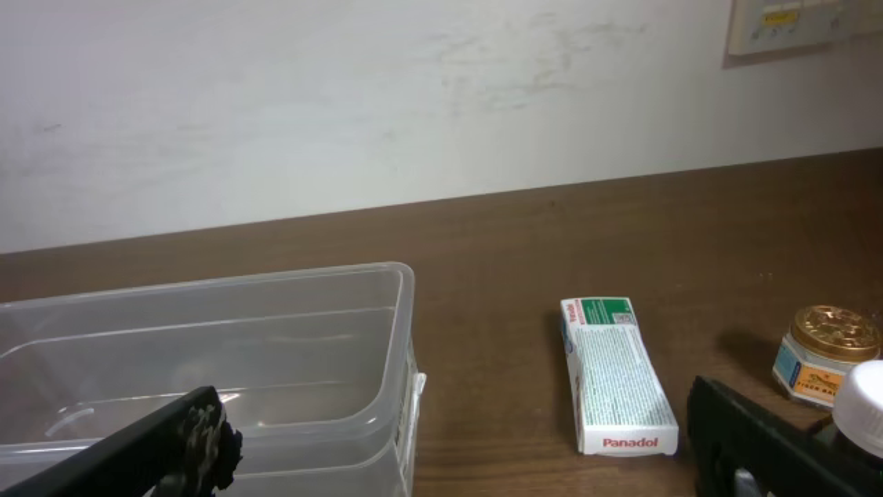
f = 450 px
Input: Teleop here, how wide is the box located at <627, 425> so I can set the jaws? Roughly is fine.
Output: The width across the box located at <627, 425> works out to 0.05 m.
